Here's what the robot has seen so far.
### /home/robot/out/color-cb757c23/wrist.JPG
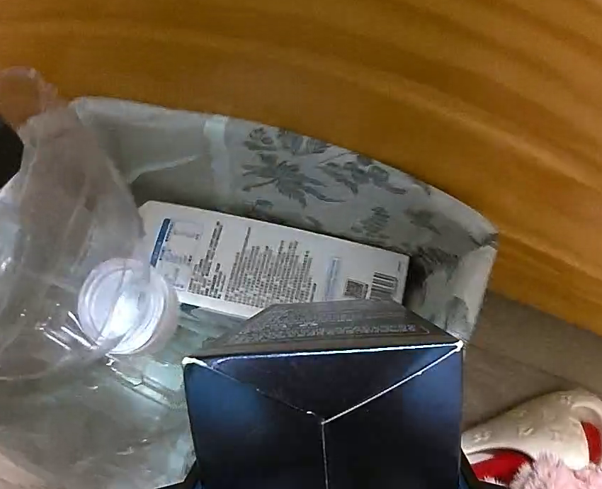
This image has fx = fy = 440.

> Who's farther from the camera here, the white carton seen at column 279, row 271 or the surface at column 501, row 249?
the white carton seen at column 279, row 271
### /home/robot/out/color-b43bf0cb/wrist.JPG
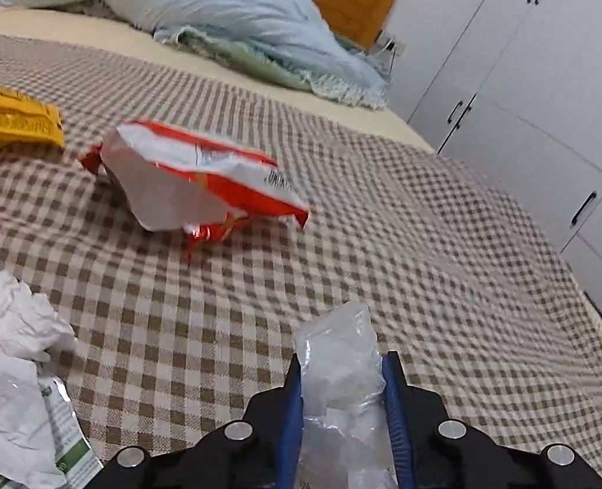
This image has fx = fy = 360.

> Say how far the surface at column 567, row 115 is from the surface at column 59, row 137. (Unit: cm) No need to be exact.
131 centimeters
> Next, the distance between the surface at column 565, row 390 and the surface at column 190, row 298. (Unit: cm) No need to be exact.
30 centimeters
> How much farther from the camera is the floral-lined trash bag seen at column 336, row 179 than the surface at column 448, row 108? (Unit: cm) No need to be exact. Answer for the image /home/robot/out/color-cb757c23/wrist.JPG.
6 centimeters
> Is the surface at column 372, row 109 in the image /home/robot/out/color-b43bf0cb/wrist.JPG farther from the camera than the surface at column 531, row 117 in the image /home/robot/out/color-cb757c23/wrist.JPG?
yes
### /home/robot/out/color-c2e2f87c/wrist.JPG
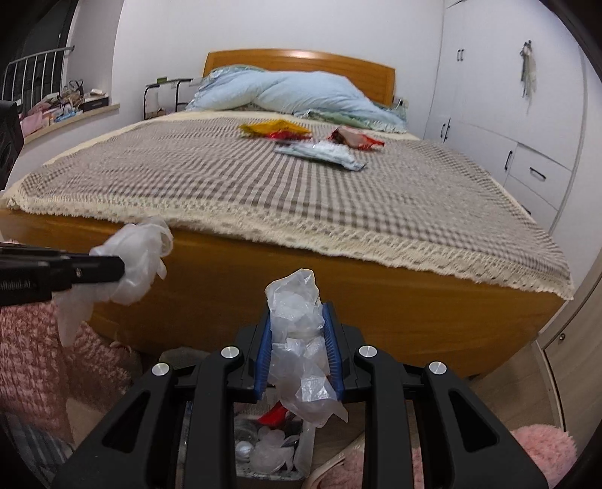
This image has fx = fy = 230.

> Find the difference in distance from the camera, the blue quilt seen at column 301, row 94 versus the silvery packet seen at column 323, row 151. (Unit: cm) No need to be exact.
66 centimeters
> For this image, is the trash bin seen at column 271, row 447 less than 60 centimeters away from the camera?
yes
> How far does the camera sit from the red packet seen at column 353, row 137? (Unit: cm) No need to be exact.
52 centimeters
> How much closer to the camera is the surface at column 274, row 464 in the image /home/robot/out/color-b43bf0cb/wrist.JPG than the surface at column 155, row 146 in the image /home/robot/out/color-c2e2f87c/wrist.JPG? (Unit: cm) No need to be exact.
35 centimeters
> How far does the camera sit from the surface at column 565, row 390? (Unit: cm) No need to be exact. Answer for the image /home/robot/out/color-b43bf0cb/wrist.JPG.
23 centimeters
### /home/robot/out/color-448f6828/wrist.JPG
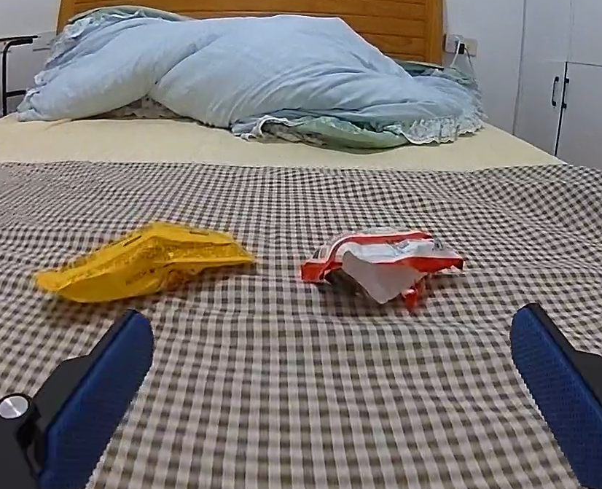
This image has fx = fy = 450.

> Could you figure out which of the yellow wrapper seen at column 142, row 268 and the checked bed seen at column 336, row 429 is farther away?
the yellow wrapper
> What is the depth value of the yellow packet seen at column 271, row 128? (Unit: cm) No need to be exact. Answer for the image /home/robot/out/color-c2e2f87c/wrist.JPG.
50 centimeters
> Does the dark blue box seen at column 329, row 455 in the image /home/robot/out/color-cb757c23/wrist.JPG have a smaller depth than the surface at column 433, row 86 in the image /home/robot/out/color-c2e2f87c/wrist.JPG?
yes
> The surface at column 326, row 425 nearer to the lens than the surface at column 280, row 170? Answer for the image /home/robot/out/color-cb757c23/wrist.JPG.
yes
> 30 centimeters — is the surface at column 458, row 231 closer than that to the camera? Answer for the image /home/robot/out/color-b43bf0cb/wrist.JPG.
no
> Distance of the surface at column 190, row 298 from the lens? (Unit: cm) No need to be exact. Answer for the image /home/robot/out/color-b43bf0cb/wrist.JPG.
17 centimeters
